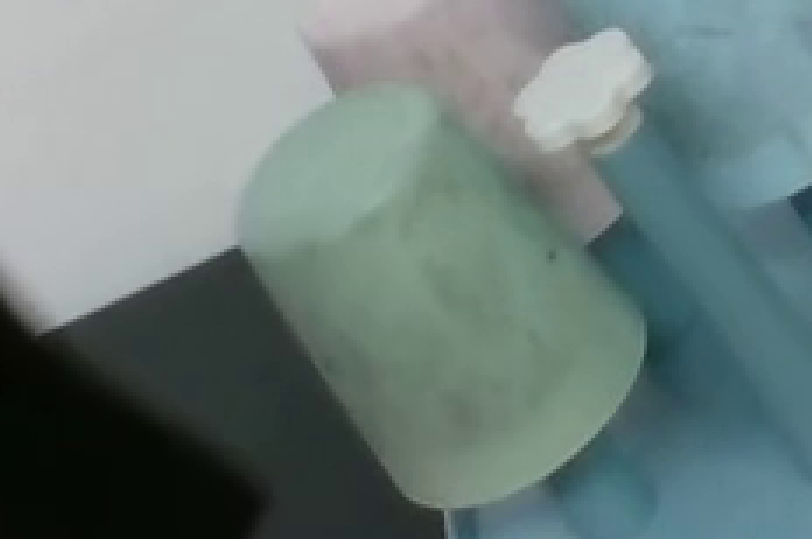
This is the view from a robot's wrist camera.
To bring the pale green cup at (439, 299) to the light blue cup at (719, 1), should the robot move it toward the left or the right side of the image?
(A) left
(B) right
(B) right
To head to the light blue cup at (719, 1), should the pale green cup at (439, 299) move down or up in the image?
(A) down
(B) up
(B) up
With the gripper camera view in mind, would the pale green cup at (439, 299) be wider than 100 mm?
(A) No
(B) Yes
(A) No
